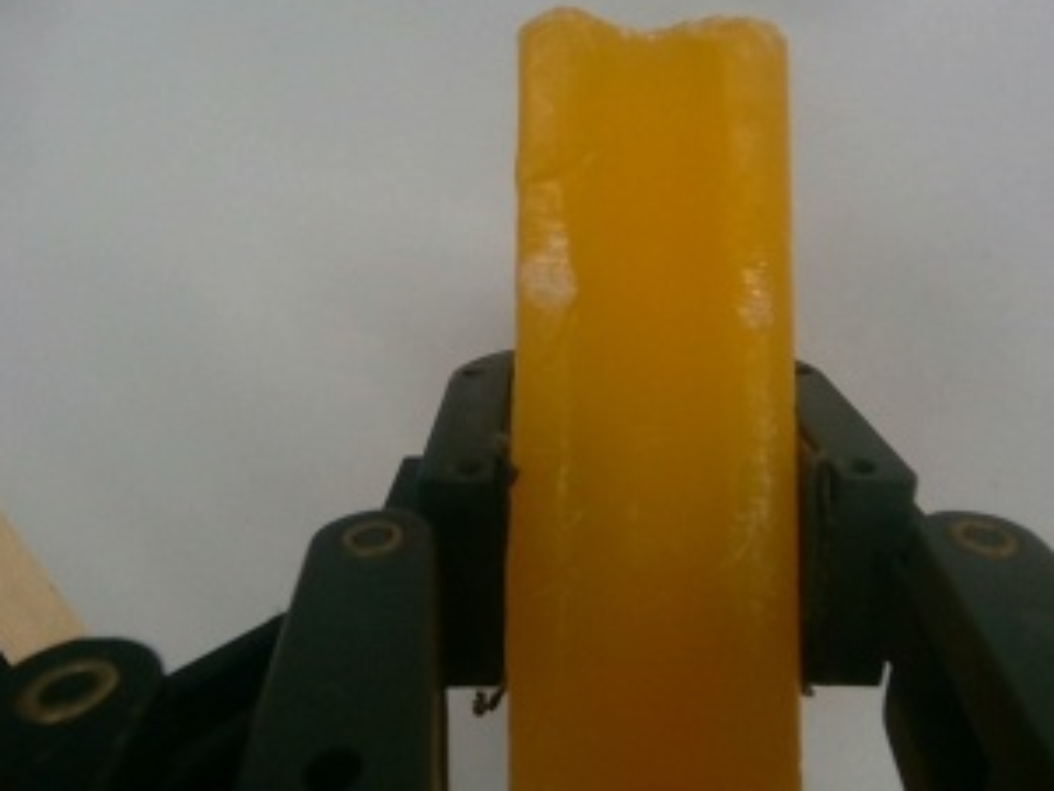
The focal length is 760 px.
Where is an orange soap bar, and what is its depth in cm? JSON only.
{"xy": [653, 596], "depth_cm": 7.7}
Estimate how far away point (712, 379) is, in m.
0.078
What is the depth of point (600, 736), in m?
0.076
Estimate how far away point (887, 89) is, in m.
0.201
